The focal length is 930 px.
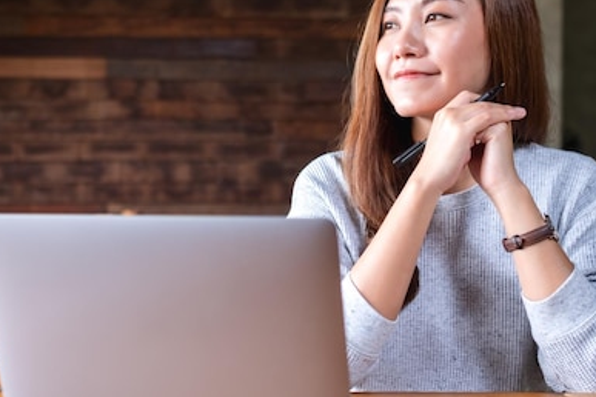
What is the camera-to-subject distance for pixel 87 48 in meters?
5.57

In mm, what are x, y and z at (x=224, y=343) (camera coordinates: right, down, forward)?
(-68, 133, 853)

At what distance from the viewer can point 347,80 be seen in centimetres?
560

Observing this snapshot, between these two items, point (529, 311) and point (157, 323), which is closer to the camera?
point (157, 323)

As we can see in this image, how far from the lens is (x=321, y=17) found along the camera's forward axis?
5704 millimetres

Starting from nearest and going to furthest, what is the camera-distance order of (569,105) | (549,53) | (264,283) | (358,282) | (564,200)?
(264,283), (358,282), (564,200), (549,53), (569,105)

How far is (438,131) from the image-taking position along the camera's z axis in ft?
4.69

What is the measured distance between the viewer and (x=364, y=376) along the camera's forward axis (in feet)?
4.83

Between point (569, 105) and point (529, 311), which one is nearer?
point (529, 311)

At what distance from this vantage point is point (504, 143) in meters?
1.44

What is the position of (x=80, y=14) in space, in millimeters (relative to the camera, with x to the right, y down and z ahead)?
(-1301, -1102, 5554)

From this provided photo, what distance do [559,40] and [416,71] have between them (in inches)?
166

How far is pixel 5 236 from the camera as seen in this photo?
0.88m

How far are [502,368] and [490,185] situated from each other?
36 cm

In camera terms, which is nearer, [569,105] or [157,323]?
[157,323]

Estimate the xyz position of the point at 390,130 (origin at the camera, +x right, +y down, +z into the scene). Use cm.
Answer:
(17, -13, 176)

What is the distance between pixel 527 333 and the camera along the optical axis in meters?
1.60

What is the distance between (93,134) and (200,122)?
0.66 metres

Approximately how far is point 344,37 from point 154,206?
1.55 metres

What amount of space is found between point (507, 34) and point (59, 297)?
3.43 ft

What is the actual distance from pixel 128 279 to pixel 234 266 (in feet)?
0.34

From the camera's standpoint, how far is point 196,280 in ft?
2.76

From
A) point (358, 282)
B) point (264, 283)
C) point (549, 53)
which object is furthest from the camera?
point (549, 53)
